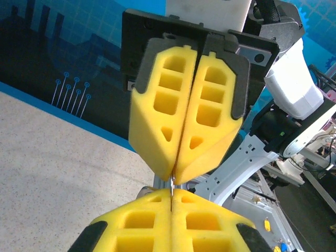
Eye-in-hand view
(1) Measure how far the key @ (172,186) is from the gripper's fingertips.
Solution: 0.011 m
